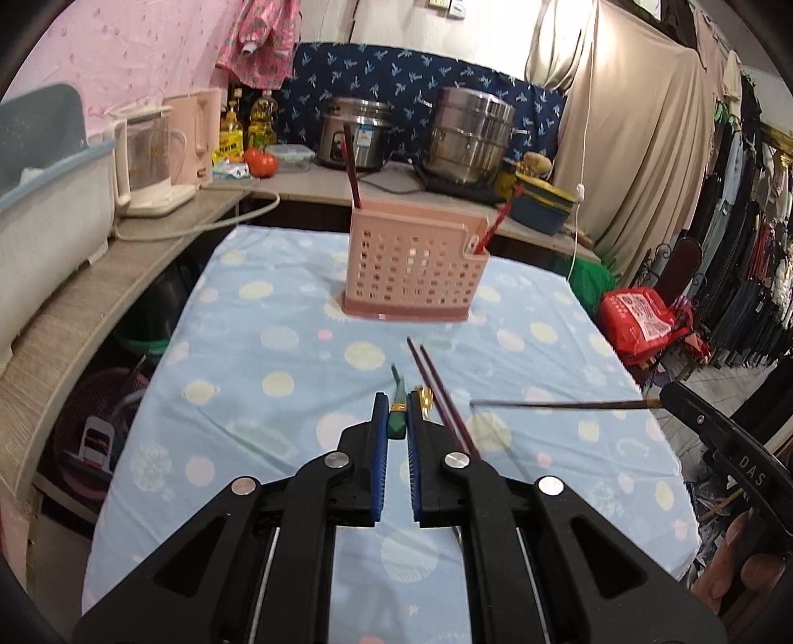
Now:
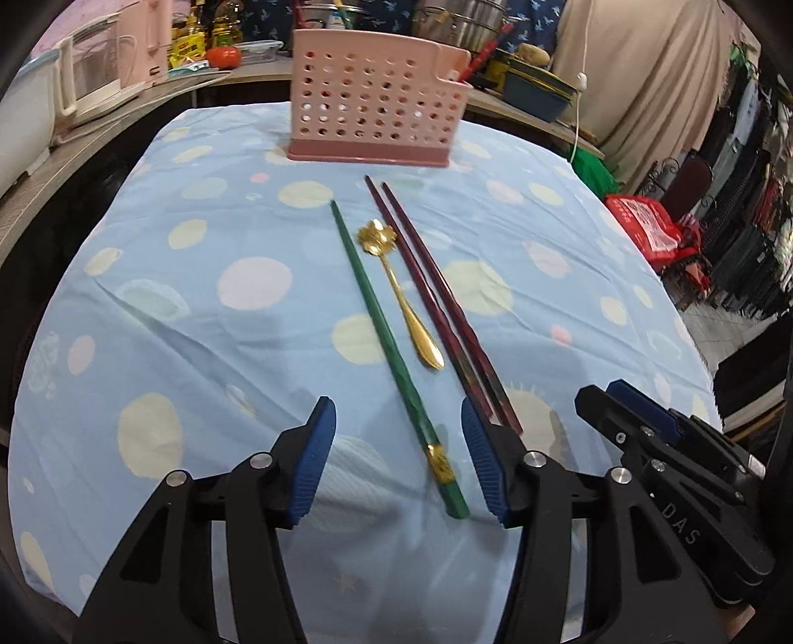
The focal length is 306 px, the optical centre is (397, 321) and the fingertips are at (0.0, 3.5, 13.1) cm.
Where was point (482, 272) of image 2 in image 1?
[492, 421]
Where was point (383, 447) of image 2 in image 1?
[432, 534]
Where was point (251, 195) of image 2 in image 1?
[322, 354]
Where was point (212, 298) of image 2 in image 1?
[315, 444]
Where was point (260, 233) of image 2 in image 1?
[338, 393]
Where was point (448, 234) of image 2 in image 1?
[469, 391]
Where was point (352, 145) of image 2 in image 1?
[395, 307]
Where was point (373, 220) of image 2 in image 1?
[418, 387]
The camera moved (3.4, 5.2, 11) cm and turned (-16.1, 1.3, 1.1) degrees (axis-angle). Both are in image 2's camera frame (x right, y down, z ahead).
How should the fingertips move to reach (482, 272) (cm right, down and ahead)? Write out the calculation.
Match in image 1: (492, 421)
Lens distortion: too large to triangulate
Depth by eye ≈ 22.0 cm
Right of the camera ≈ 6.4 cm
Down from the camera ≈ -3.6 cm
From the fingertips = (right, down, depth) − fingertips = (6.4, -3.6, 22.0) − (0.0, 3.5, 13.1) = (6.4, -7.1, 8.9) cm
Between the fingers? no
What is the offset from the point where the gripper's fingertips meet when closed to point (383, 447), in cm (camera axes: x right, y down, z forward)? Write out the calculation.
Match in image 1: (432, 534)
Lens distortion: too large to triangulate
Depth by eye ≈ 13.6 cm
Right of the camera ≈ -0.7 cm
Down from the camera ≈ 5.9 cm
From the fingertips = (right, down, depth) − fingertips = (-0.7, 5.9, 13.6) − (0.0, 3.5, 13.1) = (-0.7, 2.4, 0.5) cm
Between the fingers? no
